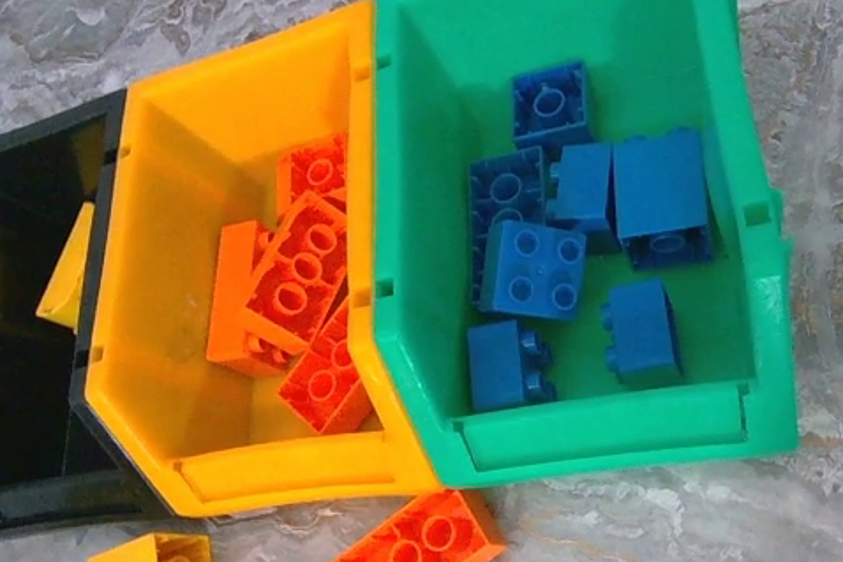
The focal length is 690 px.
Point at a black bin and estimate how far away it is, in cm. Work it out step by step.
Position in the image: (27, 303)
Edge pixels: (13, 131), (74, 525)
Size in the image = √((74 − 13)² + (525 − 131)²) = 399 px
True size ≈ 18.2 cm
Depth = focal length × true size / size in the image = 690 × 18.2 / 399 = 31.5 cm
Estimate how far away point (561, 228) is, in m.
0.262
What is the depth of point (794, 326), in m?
0.250
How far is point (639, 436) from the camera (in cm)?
22.1
